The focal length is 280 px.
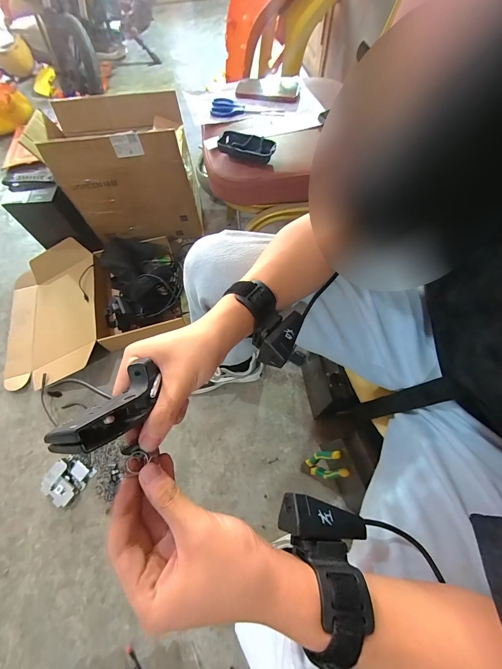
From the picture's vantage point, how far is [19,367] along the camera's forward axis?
0.796m

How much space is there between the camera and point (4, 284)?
921 mm

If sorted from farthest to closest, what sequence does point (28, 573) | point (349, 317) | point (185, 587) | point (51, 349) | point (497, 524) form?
point (51, 349) > point (28, 573) > point (349, 317) > point (497, 524) > point (185, 587)

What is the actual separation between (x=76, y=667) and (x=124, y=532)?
0.711m

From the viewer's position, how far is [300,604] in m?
0.185

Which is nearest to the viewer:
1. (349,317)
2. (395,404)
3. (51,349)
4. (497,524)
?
(497,524)

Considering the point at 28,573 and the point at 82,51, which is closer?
the point at 28,573

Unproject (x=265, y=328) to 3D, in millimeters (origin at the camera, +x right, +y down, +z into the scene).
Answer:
(15, -6, 292)

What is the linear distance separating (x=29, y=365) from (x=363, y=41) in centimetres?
125.8

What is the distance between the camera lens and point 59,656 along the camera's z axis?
568mm

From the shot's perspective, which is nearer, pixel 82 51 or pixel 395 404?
pixel 395 404

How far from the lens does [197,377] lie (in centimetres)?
23.2

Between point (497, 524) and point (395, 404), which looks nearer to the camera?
point (497, 524)

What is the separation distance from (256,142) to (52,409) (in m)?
0.826

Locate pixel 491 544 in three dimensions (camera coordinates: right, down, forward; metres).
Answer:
(0.215, 0.188, 0.251)

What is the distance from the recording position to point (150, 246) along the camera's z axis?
0.938 metres

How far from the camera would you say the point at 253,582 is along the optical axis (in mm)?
183

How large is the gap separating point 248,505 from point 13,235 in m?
1.229

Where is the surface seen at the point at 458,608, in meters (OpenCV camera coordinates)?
(0.152, 0.201, 0.206)

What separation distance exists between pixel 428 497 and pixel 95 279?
935mm

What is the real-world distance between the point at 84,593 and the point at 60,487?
0.753 feet

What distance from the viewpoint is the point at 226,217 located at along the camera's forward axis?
3.488 feet

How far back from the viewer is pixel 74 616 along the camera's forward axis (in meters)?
0.599
